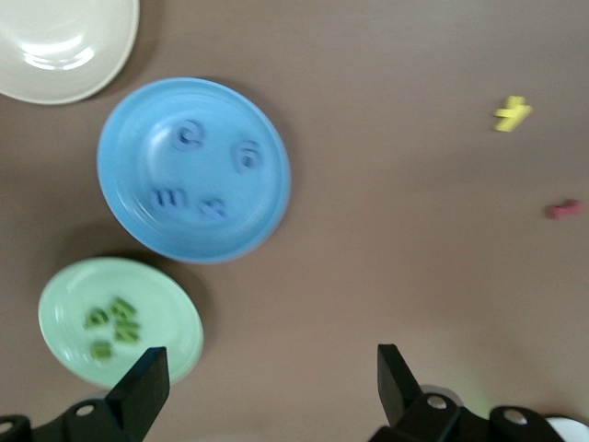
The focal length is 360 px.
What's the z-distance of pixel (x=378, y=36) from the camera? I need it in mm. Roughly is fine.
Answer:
353 mm
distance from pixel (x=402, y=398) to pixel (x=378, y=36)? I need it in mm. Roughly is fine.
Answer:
344 mm
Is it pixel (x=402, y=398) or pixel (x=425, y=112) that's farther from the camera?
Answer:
pixel (x=425, y=112)
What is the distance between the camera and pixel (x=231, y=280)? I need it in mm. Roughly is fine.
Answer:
454 mm
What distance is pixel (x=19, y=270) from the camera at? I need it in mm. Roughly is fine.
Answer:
438 mm
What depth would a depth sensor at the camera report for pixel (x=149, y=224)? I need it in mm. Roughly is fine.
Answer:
404 mm
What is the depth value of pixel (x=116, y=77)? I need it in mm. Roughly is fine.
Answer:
359 mm
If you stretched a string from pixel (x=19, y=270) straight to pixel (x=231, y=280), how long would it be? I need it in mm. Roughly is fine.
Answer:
262 mm
